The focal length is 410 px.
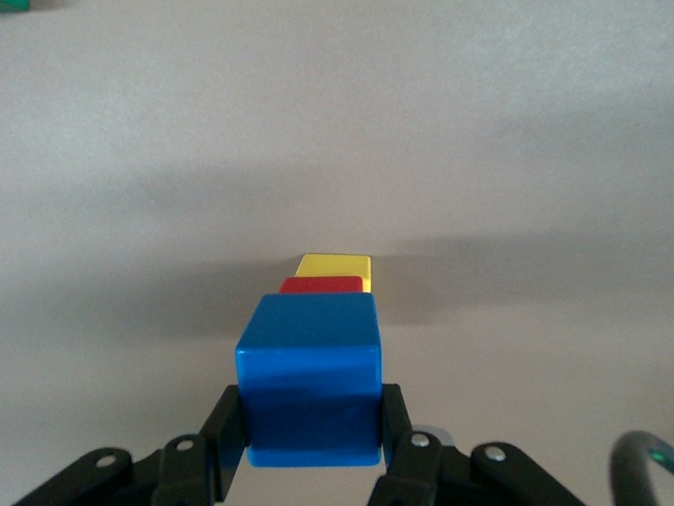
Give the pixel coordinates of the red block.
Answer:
(321, 286)

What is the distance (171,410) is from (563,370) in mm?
332

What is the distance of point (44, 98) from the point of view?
0.921 feet

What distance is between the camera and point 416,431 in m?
0.119

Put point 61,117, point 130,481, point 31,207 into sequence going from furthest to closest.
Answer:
point 31,207 > point 61,117 > point 130,481

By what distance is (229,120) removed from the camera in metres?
0.278

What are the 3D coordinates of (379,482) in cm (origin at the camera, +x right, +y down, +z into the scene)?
(0.9, 5.1, 9.1)

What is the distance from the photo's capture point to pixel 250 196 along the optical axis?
293 millimetres

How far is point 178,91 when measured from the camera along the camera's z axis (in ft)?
0.897

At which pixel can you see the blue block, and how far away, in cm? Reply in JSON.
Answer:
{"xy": [312, 380], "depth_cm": 14.0}

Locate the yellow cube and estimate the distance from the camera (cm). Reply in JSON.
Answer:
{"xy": [336, 266], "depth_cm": 28.2}

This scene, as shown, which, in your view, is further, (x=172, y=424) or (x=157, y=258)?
(x=172, y=424)

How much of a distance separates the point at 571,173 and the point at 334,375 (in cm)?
23.0

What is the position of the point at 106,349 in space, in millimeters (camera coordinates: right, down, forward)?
(-196, 80, 341)

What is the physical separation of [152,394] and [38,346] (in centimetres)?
10.4

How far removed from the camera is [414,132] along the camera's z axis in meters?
0.273

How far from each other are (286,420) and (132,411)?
28.4 centimetres

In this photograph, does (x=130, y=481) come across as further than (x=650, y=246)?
No

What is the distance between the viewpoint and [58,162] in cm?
29.4

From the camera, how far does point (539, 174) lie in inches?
10.87
